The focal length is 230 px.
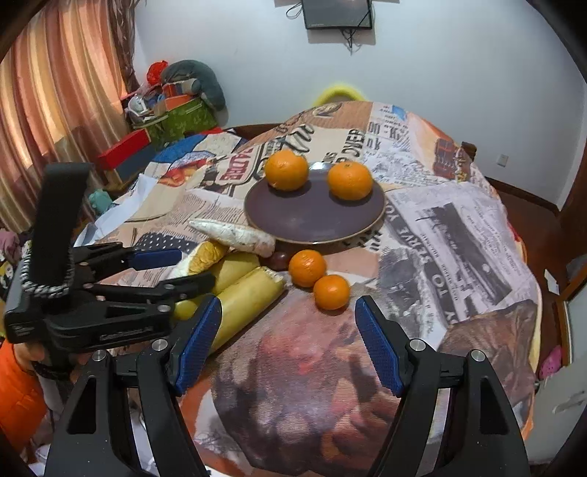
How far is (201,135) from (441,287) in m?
1.19

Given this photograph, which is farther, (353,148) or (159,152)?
(159,152)

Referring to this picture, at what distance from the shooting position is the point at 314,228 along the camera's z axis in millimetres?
278

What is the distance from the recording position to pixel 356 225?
0.26 metres

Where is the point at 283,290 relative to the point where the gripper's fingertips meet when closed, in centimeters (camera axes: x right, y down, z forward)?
(-0.5, 0.8, 8.4)

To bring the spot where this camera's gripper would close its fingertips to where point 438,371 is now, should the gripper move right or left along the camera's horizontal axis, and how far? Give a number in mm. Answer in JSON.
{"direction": "right", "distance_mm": 51}

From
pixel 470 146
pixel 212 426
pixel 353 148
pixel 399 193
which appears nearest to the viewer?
pixel 212 426

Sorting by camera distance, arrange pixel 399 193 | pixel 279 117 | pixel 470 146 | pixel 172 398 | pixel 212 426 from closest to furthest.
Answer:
pixel 172 398 < pixel 212 426 < pixel 399 193 < pixel 470 146 < pixel 279 117

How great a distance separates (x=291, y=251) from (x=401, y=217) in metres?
0.16

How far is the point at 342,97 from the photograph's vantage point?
1.21m

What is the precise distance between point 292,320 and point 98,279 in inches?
7.05

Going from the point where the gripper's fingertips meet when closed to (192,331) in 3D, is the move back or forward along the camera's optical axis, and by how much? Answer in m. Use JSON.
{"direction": "back", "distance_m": 0.048}

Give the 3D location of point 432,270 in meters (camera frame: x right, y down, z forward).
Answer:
(0.159, 0.029, 0.210)

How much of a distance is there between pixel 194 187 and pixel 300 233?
223 mm

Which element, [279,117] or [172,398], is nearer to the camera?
[172,398]

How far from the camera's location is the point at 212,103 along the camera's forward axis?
1.41 metres

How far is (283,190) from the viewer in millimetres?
334

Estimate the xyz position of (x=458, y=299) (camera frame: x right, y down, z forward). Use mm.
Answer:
(188, 61, 191)

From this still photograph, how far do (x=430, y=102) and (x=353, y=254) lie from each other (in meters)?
1.44

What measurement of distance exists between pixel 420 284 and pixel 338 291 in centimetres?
9.4

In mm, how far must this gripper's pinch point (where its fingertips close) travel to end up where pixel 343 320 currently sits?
85

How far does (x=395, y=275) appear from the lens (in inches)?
8.42

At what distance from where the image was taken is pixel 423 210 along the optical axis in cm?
28.0

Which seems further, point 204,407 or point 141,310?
point 204,407

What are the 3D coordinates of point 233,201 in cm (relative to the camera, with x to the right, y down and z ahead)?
(-8.3, -6.4, 34.0)

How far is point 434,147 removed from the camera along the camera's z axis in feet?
1.48

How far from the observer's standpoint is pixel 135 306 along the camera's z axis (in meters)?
0.11
